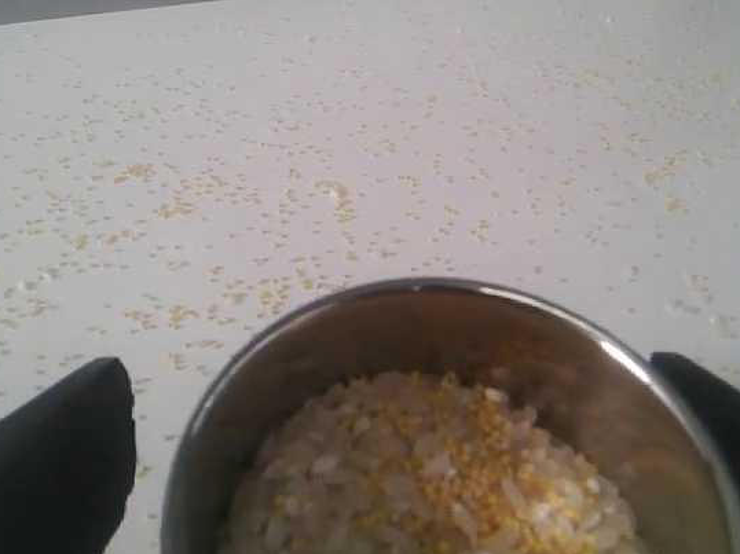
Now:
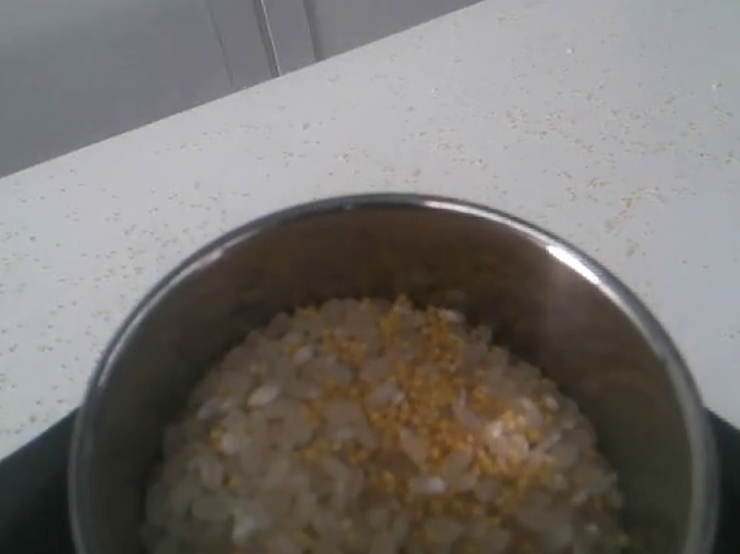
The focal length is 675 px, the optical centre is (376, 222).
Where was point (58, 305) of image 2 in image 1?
out of view
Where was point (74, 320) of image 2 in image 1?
[3, 177]
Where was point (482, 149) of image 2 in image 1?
[508, 89]
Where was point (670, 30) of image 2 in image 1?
[715, 20]
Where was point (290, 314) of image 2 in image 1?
moved
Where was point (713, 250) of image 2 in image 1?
out of view
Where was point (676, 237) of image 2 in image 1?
[725, 200]
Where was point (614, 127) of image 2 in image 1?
[655, 91]
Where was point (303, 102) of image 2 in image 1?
[312, 17]
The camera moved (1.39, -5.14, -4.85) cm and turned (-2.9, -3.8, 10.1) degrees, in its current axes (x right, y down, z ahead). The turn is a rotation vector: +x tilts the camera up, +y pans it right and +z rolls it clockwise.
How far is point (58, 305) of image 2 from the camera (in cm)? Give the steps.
In image 1: out of view, so can't triangulate
Depth: about 31.8 cm
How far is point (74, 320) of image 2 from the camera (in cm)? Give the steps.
In image 1: (3, 177)
Lens distortion: small
Without the rotation = (3, 177) rotated by (2.9, 3.8, -10.1) degrees = (54, 205)
Shift in y = 205 - 320 = -115 px
Pixels from centre = 205 - 222 = -17 px
Depth = (focal length * move down - pixels from centre * move ahead) / shift = (675 * (-5.14) - (-17) * (-4.85)) / (-115) = (-3469.5 - 82.45) / (-115) = -3551.95 / (-115) = 30.9 cm
